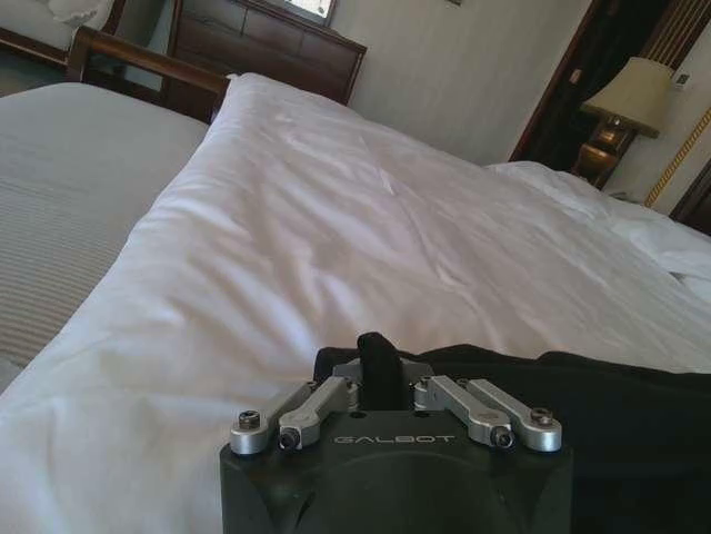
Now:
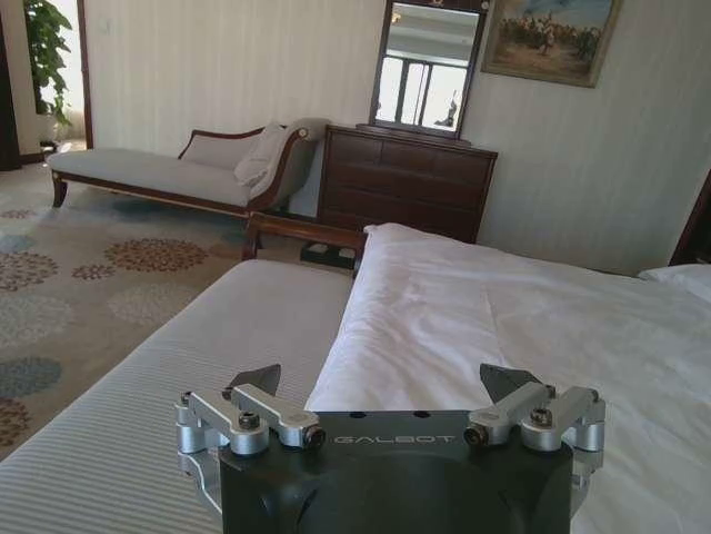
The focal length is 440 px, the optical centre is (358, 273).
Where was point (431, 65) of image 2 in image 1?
out of view
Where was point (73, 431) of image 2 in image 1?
out of view
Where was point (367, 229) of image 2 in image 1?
[229, 76]
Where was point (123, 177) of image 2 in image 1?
out of view
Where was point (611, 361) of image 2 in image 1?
[468, 192]
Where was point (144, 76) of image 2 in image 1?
out of view
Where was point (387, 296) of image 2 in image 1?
[256, 113]
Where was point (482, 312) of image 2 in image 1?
[355, 141]
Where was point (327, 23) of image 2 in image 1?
out of view
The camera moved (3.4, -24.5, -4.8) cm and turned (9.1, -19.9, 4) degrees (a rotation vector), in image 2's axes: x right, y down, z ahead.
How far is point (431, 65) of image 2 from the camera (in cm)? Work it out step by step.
Match in image 1: out of view, so can't triangulate
Depth ≈ 315.8 cm
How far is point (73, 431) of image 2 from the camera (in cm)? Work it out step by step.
Match in image 1: out of view, so can't triangulate
Depth ≈ 76.1 cm
